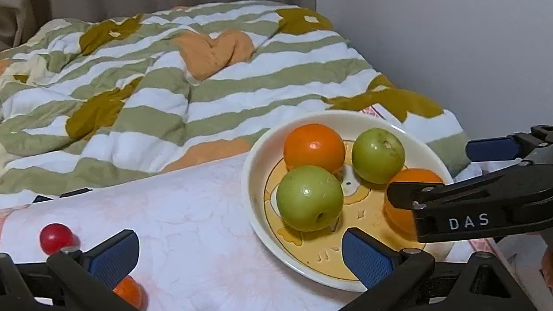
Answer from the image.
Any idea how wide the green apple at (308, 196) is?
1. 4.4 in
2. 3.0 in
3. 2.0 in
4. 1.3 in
3
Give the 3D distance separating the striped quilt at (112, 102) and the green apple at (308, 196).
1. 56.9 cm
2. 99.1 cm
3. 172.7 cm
1
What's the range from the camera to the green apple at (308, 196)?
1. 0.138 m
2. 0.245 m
2
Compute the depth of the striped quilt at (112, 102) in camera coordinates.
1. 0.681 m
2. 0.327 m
1
